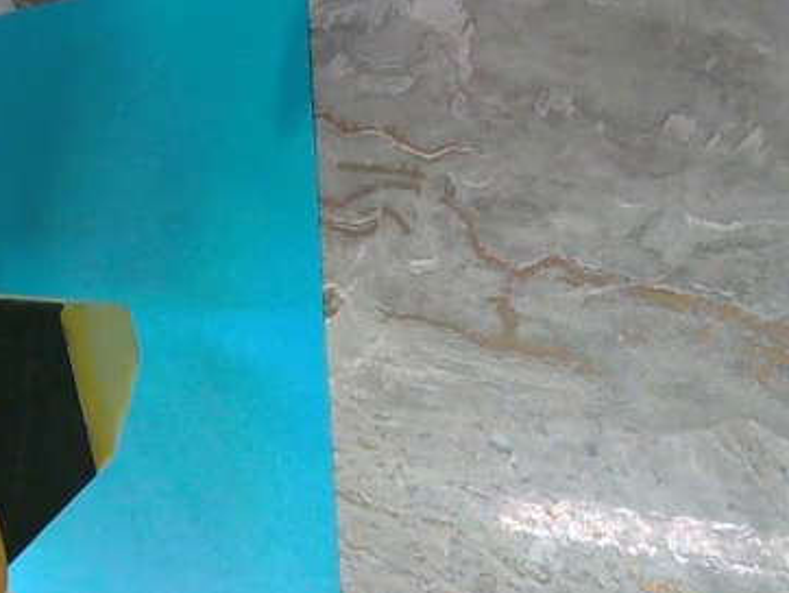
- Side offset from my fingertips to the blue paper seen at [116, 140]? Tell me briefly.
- I'd say 3.2 in to the left.
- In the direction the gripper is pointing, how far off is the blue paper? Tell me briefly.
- About 5.7 in along the axis.
